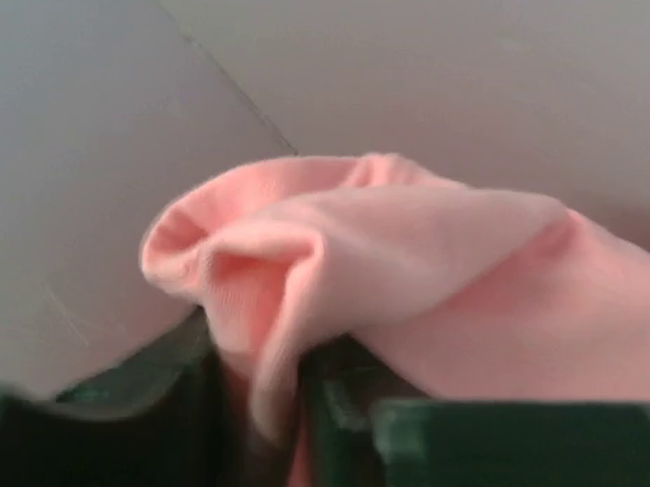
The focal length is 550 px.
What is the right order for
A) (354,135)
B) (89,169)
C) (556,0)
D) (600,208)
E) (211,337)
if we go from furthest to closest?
(354,135) → (89,169) → (600,208) → (556,0) → (211,337)

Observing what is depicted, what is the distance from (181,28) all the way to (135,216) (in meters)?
0.103

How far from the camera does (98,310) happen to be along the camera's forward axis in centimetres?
28.4

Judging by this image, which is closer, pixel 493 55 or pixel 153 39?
pixel 493 55

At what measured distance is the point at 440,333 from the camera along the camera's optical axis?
0.502 ft

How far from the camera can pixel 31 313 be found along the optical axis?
0.849 ft

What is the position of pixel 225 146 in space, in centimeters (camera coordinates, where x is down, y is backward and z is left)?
(-5.7, -31.9, 5.9)

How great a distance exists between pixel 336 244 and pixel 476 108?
0.129 m

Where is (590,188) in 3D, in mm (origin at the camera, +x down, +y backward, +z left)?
(-22, -220, -103)

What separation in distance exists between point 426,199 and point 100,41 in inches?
7.81

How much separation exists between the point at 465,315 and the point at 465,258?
2.3 cm

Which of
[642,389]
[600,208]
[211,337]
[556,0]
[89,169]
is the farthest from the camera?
[89,169]

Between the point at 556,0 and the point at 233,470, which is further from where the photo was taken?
the point at 556,0

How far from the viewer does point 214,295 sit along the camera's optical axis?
0.112 meters

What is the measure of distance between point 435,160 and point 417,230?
0.468 ft

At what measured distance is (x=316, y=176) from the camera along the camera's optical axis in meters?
0.145

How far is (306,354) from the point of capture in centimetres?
10.6

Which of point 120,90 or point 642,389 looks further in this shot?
point 120,90

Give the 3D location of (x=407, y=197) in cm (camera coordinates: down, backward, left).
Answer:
(-1.1, -13.4, -2.0)

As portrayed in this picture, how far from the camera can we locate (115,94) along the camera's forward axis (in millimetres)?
266

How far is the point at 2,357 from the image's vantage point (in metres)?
0.253

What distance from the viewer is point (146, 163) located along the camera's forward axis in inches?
11.27

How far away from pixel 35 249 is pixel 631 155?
0.253m
